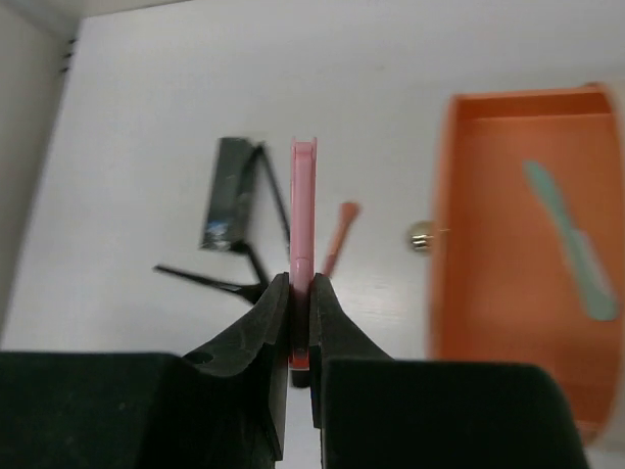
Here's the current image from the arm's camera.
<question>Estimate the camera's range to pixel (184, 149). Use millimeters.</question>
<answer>About 594 millimeters.</answer>
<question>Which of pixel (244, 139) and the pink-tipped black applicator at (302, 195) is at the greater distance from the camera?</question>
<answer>Pixel (244, 139).</answer>
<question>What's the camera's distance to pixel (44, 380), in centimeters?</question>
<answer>About 3.3 centimeters.</answer>
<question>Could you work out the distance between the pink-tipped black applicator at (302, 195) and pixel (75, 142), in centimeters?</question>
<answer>About 70.1 centimeters.</answer>
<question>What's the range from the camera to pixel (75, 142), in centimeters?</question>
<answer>About 68.3 centimeters.</answer>
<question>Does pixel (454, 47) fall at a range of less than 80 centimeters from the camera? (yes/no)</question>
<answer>Yes.</answer>
